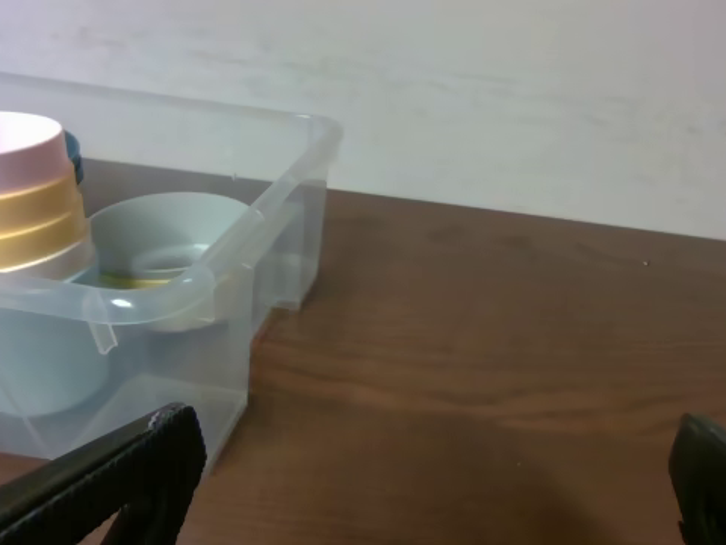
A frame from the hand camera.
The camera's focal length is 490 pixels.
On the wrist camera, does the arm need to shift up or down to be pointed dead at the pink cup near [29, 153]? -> up
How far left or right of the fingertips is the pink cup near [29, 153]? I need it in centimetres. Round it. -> left: 17 centimetres
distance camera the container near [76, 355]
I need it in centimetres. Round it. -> 19 centimetres
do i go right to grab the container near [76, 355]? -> no
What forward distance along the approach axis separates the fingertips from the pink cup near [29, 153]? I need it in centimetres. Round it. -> 14 centimetres
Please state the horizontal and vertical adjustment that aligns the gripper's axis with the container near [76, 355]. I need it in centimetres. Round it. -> left: 14 centimetres / down: 4 centimetres
